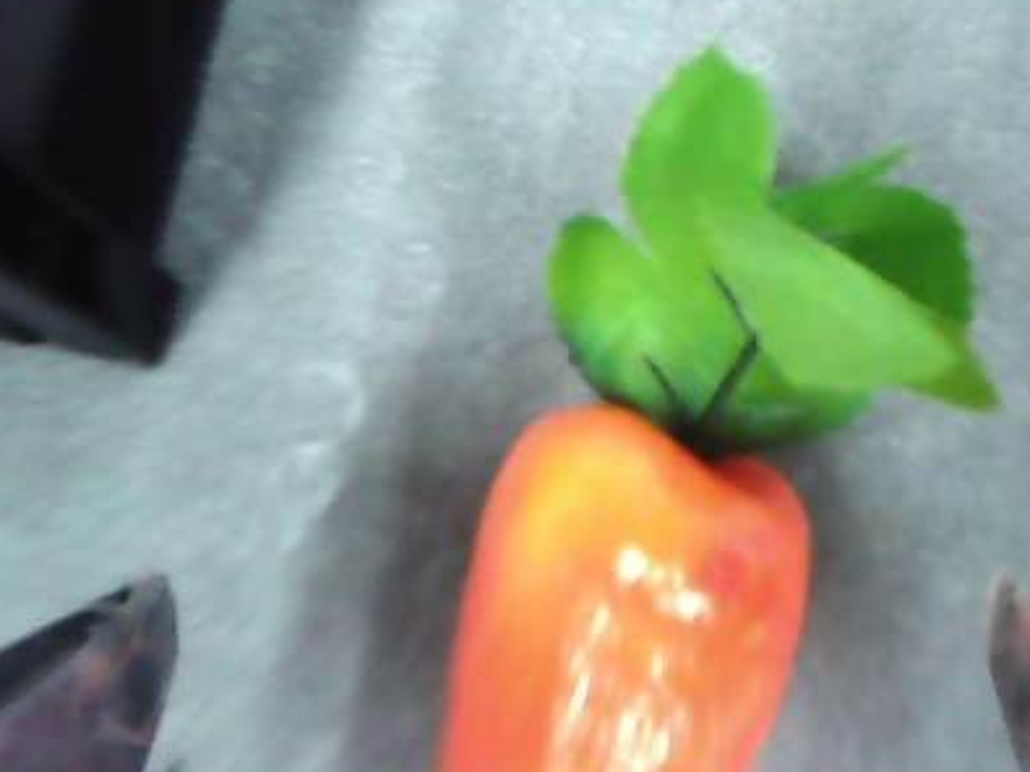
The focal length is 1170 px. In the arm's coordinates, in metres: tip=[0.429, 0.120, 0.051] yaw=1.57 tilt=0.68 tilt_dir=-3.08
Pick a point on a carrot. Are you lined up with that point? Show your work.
Carrot: pixel (621, 700)
Going straight down, the gripper lands at: (588, 606)
Offset right in the picture ≈ 0.004 m
Offset up in the picture ≈ -0.010 m
Picture right, in the arm's axes = (cos(yaw), sin(yaw)) = (cos(1.57), sin(1.57)) = (0.001, 1.000)
Picture up, in the arm's axes = (-sin(yaw), cos(yaw)) = (-1.000, 0.001)
Move = offset right × picture right + offset up × picture up = 0.004 × (0.001, 1.000) + (-0.010) × (-1.000, 0.001) = (0.010, 0.004) m
New position = tip + move = (0.429, 0.120) + (0.010, 0.004) = (0.439, 0.124) m
Distance to move = √(0.010² + 0.004²) = 0.011 m
Lined up (within 0.02 m)? 0.011 < 0.02, so yes
